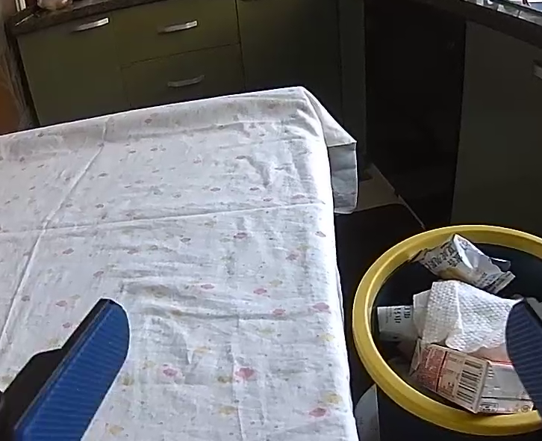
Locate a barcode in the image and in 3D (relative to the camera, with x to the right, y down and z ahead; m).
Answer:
(460, 371), at (0.132, 0.110, 0.297)

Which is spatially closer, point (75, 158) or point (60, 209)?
point (60, 209)

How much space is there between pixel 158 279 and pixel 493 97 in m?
0.79

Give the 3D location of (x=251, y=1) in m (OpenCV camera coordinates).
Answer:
(-0.083, -0.804, 1.563)

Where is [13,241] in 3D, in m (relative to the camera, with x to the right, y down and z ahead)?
(-0.272, 0.028, 0.430)

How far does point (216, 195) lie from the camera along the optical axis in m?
0.46

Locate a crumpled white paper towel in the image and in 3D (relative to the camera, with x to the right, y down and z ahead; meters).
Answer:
(462,311), at (0.157, 0.078, 0.354)

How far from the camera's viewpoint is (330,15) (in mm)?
1634

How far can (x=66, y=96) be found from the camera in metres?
1.63

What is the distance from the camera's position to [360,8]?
142.2 cm

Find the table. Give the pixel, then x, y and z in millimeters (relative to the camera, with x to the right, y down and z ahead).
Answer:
(83, 226), at (-191, 8, 441)

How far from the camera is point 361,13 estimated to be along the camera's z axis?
4.650 ft

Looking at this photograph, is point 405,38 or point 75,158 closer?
point 75,158

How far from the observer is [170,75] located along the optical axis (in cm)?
166.8

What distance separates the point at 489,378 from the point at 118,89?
5.523 ft

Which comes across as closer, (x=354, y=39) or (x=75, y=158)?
(x=75, y=158)

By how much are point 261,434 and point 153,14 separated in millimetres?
1609

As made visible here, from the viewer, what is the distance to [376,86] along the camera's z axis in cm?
146.3

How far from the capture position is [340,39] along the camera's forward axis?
1695 millimetres

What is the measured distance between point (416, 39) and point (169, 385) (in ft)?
3.61
